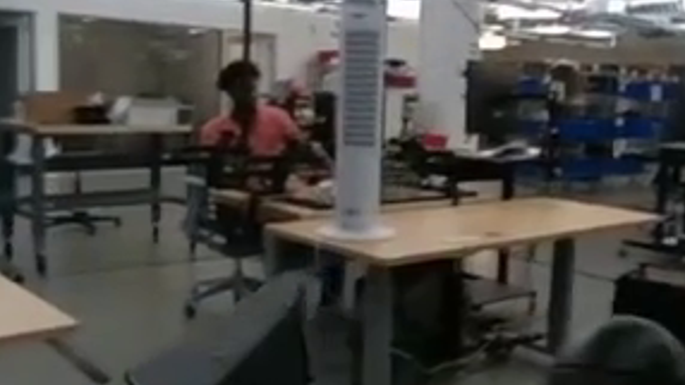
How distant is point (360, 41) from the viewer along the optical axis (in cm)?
271.4

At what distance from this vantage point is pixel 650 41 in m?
4.990

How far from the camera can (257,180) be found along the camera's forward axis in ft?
11.310

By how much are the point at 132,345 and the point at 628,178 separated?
3.042m

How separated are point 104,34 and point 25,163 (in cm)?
97.6

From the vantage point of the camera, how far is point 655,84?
15.855 feet

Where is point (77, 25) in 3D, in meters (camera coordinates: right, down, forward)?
(-1.609, -1.035, 5.011)

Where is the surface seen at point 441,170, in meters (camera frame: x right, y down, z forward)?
(0.491, -0.105, 3.759)

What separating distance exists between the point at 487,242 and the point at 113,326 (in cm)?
204.0

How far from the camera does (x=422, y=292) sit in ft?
11.104

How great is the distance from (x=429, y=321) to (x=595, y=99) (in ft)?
7.102

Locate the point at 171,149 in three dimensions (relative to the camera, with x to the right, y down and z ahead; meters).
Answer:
(-1.011, -0.261, 4.844)

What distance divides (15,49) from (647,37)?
4.009 meters

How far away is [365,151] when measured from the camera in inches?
107.96

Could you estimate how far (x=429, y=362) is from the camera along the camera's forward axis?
11.076 feet

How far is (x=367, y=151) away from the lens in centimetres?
274.3

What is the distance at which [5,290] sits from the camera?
227.2 cm
